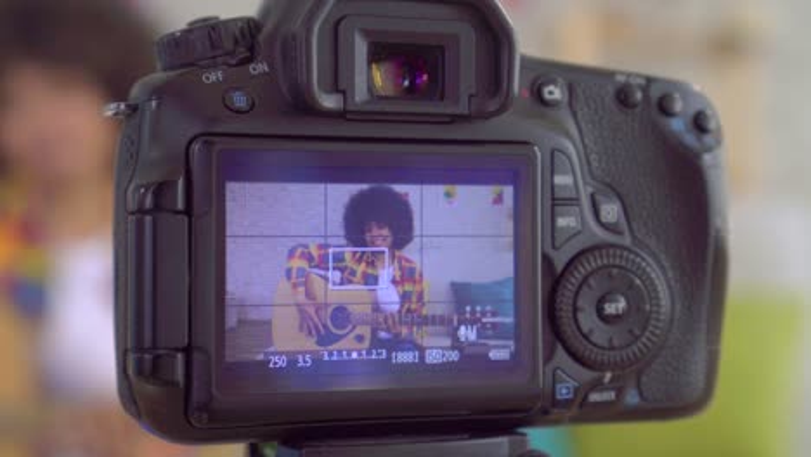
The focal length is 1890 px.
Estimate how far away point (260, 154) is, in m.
0.41
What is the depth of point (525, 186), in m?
0.43
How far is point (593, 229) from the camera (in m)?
0.44
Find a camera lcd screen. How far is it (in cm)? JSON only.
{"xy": [366, 272], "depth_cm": 41.6}
